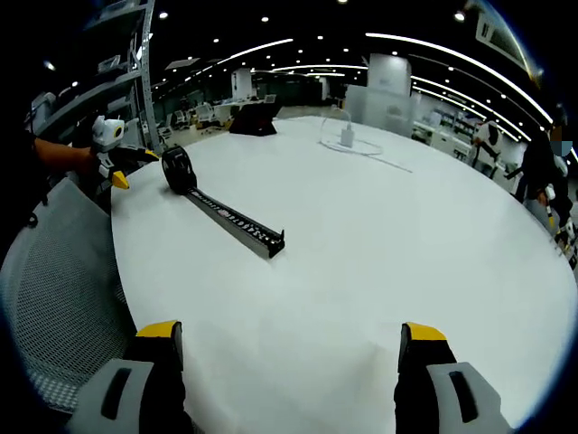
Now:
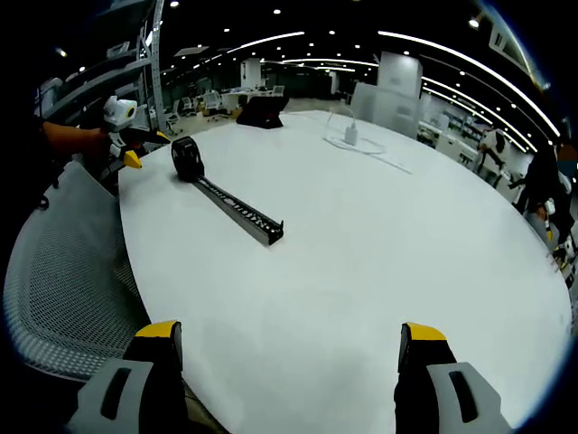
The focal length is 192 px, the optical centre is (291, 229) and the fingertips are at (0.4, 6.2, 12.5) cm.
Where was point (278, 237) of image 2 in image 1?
[279, 248]
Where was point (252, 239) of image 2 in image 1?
[250, 252]
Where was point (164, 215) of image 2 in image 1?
[156, 229]
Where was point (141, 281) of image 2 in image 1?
[132, 298]
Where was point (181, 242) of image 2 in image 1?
[173, 258]
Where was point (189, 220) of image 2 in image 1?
[181, 234]
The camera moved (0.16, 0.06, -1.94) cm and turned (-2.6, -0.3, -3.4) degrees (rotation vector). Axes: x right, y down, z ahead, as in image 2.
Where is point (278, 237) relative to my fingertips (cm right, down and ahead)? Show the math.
In image 1: (279, 248)
Lens distortion: small
With the camera's turn undone = (279, 248) rotated by (2.6, 0.3, 3.4) degrees = (279, 239)
Shift in y = 239 − 237 = 2 px, too small to triangulate
Depth by eye ≈ 23.0 cm
Right of the camera = (x − centre x) × depth / focal length = (278 − 291) × 23.0 / 192 = -1.6 cm
Down from the camera = (y − centre y) × depth / focal length = (237 − 229) × 23.0 / 192 = 1.0 cm
From the fingertips = (right, down, depth) − fingertips = (-1.6, 1.0, 23.0) − (0.4, 6.2, 12.5) = (-2.0, -5.2, 10.5) cm
Between the fingers? no
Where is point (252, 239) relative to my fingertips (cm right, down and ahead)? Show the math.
In image 1: (250, 252)
Lens distortion: small
With the camera's turn undone = (250, 252) rotated by (2.6, 0.3, 3.4) degrees = (250, 241)
Shift in x = 250 − 252 = -2 px, too small to triangulate
Depth by eye ≈ 23.0 cm
Right of the camera = (x − centre x) × depth / focal length = (252 − 291) × 23.0 / 192 = -4.7 cm
Down from the camera = (y − centre y) × depth / focal length = (239 − 229) × 23.0 / 192 = 1.2 cm
From the fingertips = (right, down, depth) − fingertips = (-4.7, 1.2, 23.0) − (0.4, 6.2, 12.5) = (-5.1, -5.0, 10.5) cm
Between the fingers? no
